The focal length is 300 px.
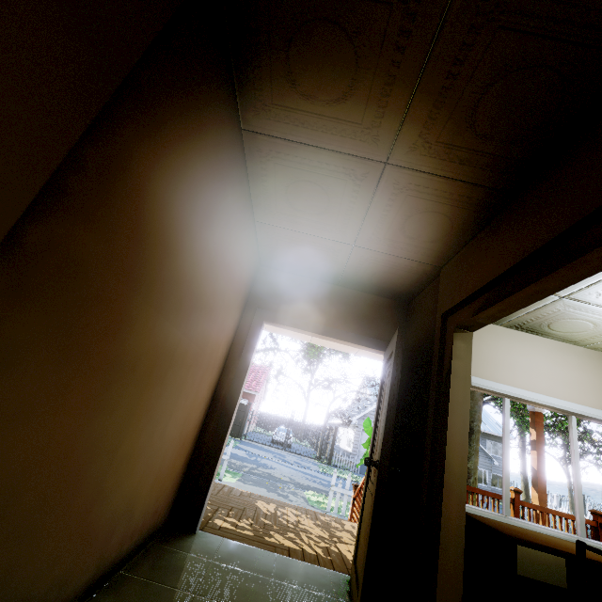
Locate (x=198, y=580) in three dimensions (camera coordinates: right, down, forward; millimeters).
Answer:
(-694, 1903, 2047)

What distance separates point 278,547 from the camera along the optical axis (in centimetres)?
293

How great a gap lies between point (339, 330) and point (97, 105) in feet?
9.82

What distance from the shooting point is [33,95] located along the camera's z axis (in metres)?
0.67

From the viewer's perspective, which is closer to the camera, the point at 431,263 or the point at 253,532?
the point at 431,263

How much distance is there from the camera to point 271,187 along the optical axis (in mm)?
2471

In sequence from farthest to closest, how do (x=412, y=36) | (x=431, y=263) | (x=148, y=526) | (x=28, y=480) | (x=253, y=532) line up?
(x=253, y=532), (x=431, y=263), (x=148, y=526), (x=412, y=36), (x=28, y=480)

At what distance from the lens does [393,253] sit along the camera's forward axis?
2.86 m

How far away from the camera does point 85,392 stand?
1.17m

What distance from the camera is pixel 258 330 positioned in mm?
3461

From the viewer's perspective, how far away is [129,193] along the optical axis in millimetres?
1132

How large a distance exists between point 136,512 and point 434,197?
9.60 ft

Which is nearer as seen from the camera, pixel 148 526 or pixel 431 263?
pixel 148 526

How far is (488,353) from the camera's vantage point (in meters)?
3.52

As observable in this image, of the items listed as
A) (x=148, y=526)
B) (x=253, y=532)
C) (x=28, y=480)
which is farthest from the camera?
(x=253, y=532)

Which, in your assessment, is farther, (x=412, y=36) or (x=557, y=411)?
(x=557, y=411)

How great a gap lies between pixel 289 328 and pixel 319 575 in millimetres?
2282

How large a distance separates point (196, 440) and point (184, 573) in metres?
1.01

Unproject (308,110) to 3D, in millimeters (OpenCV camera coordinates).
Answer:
(42, -1134, 1792)

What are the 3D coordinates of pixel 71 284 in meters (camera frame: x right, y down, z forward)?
(-0.74, -0.05, 0.98)

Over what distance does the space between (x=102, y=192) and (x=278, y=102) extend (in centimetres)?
126

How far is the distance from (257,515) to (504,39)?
15.3 ft

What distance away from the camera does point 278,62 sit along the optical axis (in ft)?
5.22
